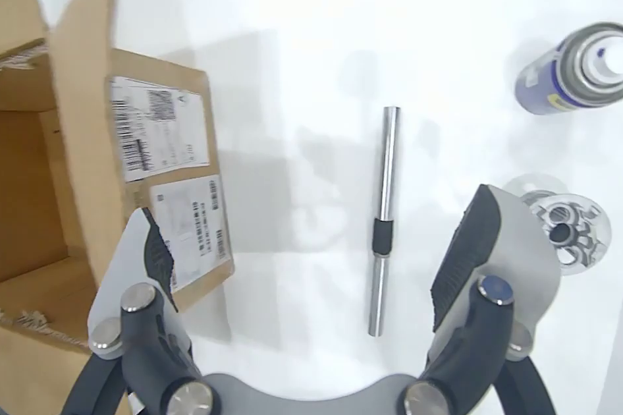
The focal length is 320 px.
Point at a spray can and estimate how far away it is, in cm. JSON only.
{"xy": [598, 66], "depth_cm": 15.1}
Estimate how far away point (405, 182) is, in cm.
29.8
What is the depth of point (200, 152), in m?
0.325
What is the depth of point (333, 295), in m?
0.345
